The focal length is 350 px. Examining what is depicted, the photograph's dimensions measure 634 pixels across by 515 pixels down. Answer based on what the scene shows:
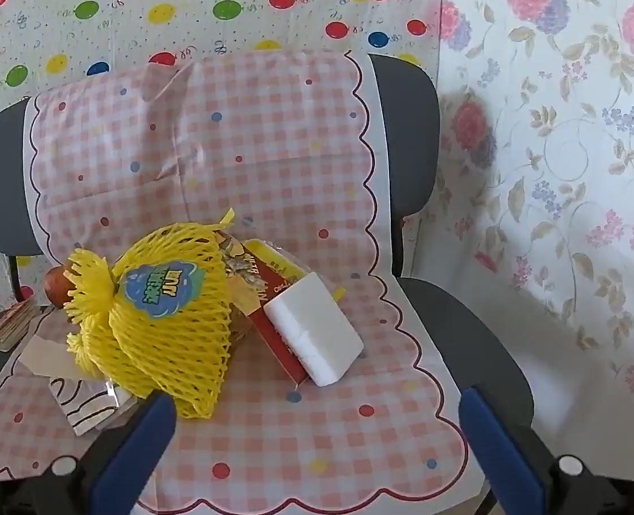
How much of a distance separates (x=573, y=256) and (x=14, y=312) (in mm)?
905

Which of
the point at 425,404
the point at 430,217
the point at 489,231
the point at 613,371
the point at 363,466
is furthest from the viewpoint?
the point at 430,217

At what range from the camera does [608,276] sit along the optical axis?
405 mm

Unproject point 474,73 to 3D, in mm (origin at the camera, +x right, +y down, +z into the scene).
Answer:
(327, -399, 616)

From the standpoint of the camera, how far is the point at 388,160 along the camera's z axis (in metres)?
0.513

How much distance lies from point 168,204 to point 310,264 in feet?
0.778

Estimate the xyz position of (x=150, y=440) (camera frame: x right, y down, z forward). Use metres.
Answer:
(-0.047, 0.050, 0.080)

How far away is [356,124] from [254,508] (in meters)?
0.494

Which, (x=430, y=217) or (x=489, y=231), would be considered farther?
(x=430, y=217)

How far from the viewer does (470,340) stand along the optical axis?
1.315 ft

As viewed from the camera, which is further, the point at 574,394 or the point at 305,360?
the point at 574,394

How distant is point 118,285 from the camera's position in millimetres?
262

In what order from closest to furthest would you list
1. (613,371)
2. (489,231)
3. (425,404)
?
(425,404) → (613,371) → (489,231)

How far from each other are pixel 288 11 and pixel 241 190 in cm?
40.3

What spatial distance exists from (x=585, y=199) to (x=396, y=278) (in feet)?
1.143

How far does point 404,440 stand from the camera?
28.4 centimetres

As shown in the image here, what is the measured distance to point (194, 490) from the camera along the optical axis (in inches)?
9.25

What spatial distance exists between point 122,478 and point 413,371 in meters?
0.343

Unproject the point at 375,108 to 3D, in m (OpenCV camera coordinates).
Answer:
(0.087, -0.227, 0.494)

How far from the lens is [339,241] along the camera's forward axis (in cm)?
54.8

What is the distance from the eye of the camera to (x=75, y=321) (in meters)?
0.248

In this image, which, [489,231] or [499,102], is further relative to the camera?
[489,231]

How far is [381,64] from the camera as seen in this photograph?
48.9 cm
